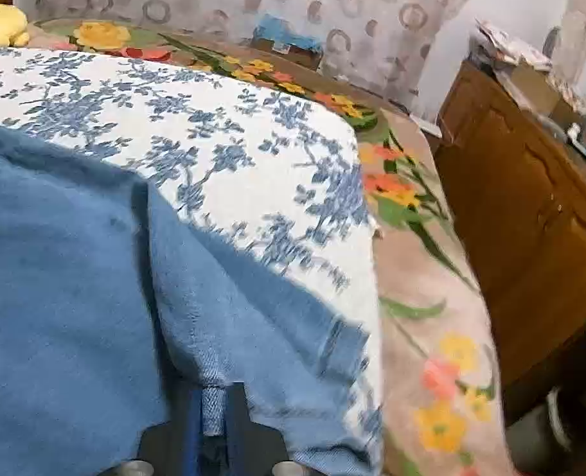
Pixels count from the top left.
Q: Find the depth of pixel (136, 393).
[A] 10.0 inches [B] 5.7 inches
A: [B] 5.7 inches
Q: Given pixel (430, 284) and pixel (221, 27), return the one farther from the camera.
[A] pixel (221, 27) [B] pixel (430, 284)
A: [A] pixel (221, 27)
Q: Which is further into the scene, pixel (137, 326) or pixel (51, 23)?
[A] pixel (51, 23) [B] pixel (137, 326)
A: [A] pixel (51, 23)
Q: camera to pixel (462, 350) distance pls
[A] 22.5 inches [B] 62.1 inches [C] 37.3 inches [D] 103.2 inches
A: [A] 22.5 inches
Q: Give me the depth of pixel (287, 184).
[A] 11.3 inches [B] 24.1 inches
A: [A] 11.3 inches
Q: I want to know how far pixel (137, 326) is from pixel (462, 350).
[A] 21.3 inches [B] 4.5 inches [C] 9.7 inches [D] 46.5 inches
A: [A] 21.3 inches
